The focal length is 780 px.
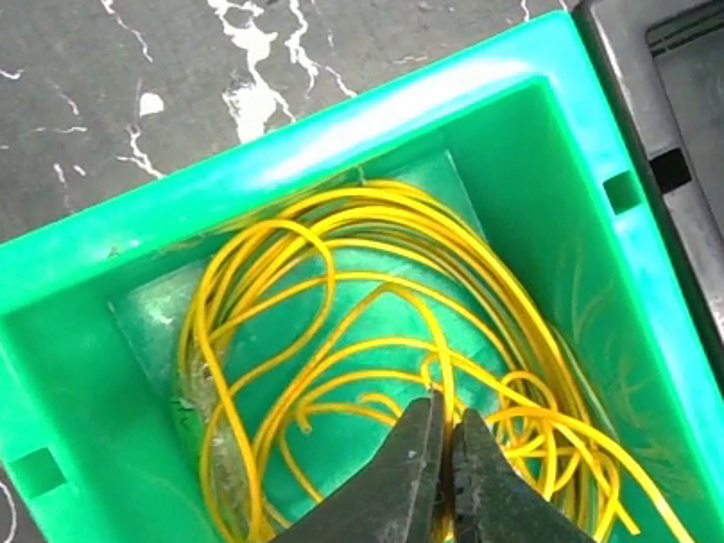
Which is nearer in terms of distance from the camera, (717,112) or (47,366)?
(47,366)

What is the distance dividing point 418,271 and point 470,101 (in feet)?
0.26

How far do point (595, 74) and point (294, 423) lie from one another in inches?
4.62

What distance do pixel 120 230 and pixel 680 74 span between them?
167 mm

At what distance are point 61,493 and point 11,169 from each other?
0.10m

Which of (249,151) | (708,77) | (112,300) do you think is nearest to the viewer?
(249,151)

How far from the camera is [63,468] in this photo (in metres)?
0.13

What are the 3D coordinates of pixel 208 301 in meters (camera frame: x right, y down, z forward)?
(-0.036, 0.008, 0.193)

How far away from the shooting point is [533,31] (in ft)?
0.45

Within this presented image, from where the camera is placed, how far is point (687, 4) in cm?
14.0

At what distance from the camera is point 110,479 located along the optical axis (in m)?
0.14

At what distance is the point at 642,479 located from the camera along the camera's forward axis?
152 millimetres

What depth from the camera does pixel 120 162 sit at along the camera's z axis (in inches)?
8.22

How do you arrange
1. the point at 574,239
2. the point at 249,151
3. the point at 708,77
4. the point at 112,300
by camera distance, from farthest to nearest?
1. the point at 708,77
2. the point at 112,300
3. the point at 574,239
4. the point at 249,151

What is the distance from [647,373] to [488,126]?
64mm

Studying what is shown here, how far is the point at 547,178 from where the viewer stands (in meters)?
0.16

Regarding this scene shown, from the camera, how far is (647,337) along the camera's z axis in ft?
0.47

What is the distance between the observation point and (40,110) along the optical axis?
0.21 m

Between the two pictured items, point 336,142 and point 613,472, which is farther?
point 613,472

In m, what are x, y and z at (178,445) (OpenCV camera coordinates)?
(-0.044, 0.043, 0.194)

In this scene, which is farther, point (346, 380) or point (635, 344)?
point (346, 380)

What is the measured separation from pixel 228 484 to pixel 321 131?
0.10 metres

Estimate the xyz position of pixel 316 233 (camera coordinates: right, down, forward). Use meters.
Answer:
(-0.010, -0.009, 0.186)
